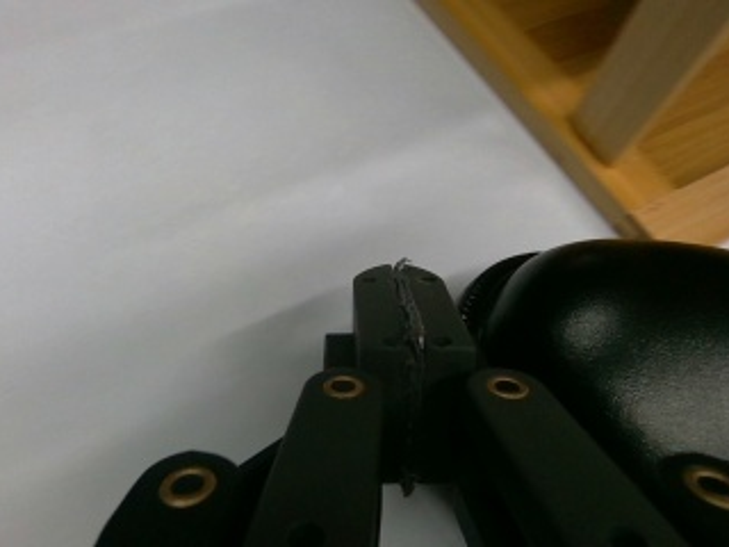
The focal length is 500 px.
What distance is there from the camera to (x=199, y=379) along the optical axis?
5.15 inches

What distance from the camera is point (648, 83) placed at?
13.0 cm

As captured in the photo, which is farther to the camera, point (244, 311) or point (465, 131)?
point (465, 131)

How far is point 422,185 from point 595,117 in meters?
0.055

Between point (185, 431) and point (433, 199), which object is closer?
point (185, 431)

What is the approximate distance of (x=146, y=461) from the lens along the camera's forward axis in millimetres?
121

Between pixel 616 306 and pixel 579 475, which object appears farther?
pixel 616 306

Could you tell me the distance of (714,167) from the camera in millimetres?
162

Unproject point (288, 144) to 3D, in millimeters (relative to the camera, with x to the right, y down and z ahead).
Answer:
(-26, -43, 166)

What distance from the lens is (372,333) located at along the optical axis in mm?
82

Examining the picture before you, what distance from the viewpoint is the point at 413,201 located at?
0.519 ft

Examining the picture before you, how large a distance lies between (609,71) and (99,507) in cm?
17.4

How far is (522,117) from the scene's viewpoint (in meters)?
0.172

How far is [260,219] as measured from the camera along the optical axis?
0.153 m

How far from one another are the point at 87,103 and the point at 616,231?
182mm

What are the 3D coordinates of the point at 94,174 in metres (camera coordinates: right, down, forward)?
(-0.087, -0.032, 0.157)

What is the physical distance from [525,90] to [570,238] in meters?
0.054
